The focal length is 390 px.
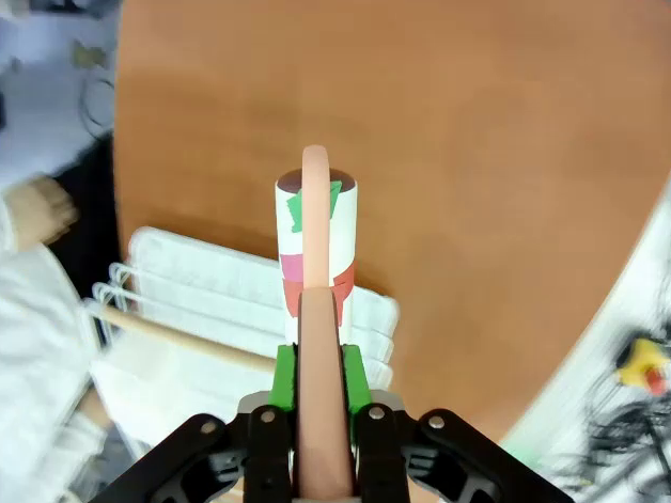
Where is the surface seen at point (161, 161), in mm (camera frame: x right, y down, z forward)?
(-193, -100, 393)

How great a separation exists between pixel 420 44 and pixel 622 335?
580 millimetres

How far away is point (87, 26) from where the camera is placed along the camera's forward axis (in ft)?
3.230

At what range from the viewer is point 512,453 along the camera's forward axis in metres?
0.729

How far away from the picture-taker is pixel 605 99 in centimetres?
28.6

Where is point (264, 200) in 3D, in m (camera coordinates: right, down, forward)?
(-0.075, -0.054, 0.401)

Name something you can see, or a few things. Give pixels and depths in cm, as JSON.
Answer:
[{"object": "roller", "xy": [316, 236], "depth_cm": 15.9}]

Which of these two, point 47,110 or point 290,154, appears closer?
point 290,154

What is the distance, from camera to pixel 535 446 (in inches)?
28.00

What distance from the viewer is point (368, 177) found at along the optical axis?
37.2 cm

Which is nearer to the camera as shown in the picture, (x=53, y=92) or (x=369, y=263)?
(x=369, y=263)

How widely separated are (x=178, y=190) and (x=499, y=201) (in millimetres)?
345

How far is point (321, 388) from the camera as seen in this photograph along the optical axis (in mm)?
116

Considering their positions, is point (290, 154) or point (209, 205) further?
point (209, 205)

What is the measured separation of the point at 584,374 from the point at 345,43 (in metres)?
0.666

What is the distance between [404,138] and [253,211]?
0.177 m

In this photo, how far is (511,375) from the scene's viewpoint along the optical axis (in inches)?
19.04

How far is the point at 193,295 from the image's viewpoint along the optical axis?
485 millimetres
